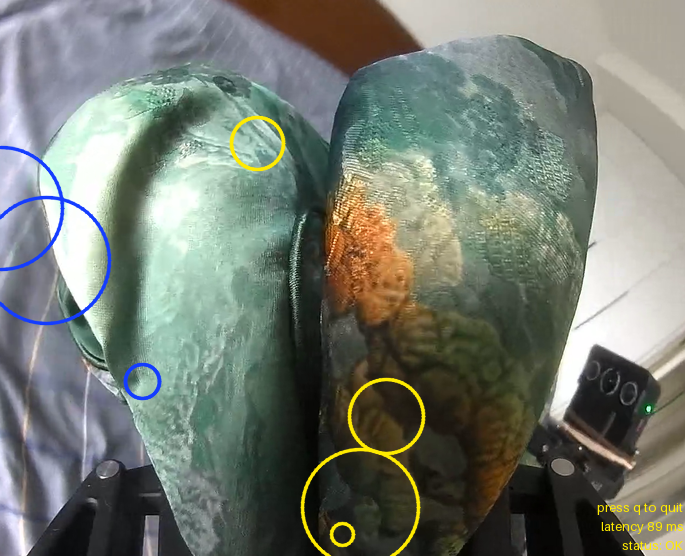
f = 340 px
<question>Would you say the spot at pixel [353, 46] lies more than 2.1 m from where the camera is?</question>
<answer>No</answer>
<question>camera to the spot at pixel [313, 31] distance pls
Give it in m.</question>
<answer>1.22 m</answer>
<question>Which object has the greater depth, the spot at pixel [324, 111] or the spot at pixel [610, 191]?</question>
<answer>The spot at pixel [610, 191]</answer>
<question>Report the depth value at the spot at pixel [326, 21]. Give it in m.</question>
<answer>1.21 m</answer>
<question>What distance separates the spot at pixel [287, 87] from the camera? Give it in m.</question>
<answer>1.06 m</answer>
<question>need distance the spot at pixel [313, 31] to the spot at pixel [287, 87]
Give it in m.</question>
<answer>0.48 m</answer>
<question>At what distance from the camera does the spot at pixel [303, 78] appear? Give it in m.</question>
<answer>1.16 m</answer>
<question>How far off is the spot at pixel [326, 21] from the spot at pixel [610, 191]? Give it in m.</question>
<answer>2.09 m</answer>
